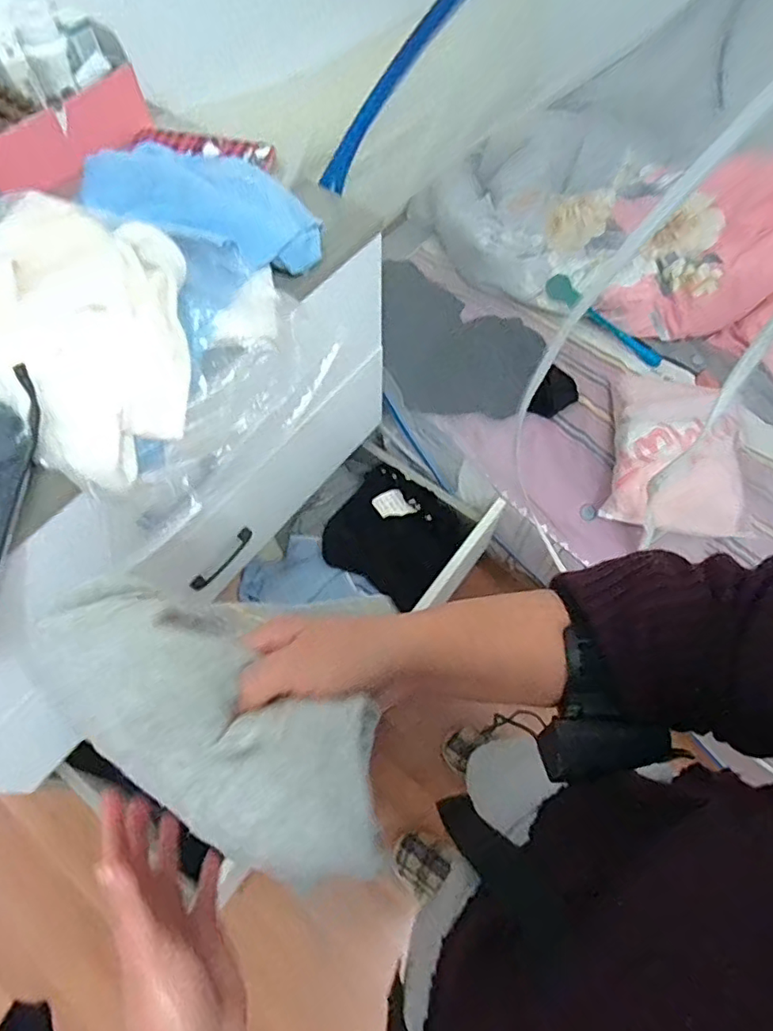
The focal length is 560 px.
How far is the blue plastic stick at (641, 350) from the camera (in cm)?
117.8
